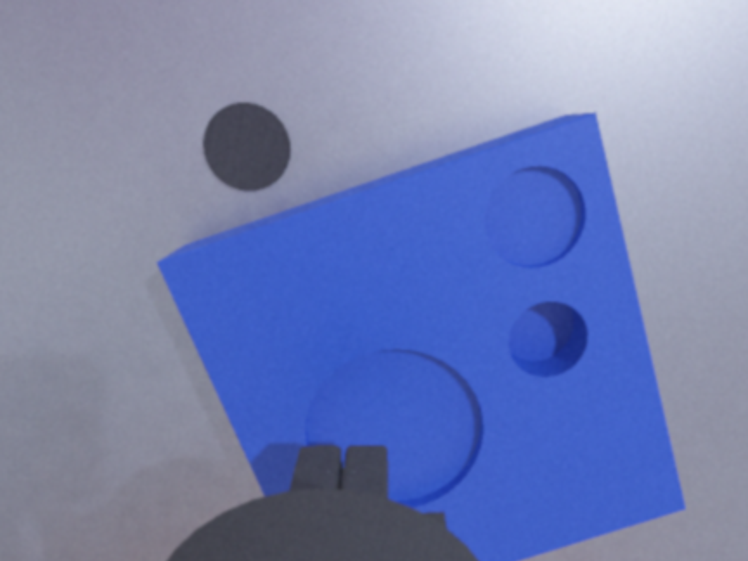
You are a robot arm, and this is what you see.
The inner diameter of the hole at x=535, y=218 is 2.8 centimetres.
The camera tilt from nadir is 14 deg.
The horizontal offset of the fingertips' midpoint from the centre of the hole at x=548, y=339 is 6.4 centimetres.
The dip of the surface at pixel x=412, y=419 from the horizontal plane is 0 deg.
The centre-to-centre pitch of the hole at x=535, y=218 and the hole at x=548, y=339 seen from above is 3.6 centimetres.
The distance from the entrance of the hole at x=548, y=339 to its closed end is 1.3 centimetres.
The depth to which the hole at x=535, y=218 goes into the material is 0.4 centimetres.
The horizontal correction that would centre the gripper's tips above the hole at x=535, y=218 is 8.0 centimetres.
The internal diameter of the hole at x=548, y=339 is 2.3 centimetres.
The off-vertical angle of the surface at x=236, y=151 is 90 deg.
